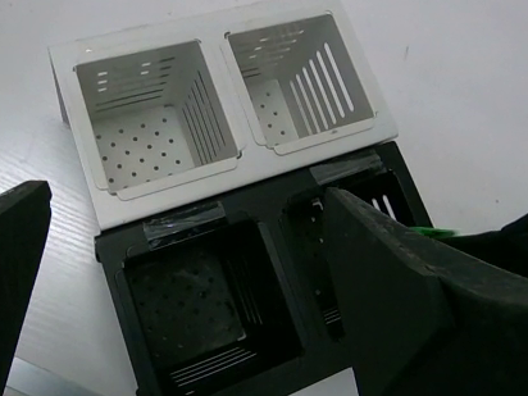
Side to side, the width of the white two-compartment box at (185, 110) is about 0.104 metres.
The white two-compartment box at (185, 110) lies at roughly 0.370 metres from the camera.
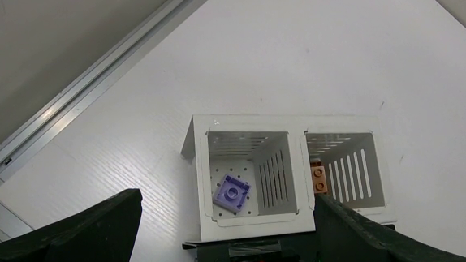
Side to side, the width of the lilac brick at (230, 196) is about 0.032 metres.
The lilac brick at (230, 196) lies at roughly 0.350 metres from the camera.
